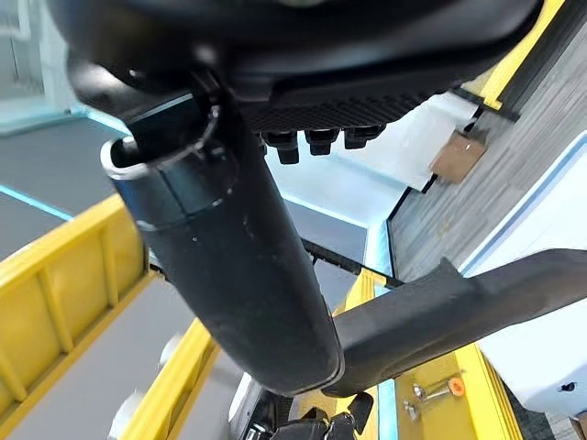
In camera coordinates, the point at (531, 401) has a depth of 0.528 meters.
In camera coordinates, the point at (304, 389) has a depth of 0.103 meters.
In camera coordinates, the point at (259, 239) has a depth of 0.066 meters.
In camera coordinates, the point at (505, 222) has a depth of 0.474 meters.
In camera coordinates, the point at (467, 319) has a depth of 0.192 meters.
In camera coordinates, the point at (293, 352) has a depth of 0.087 meters.
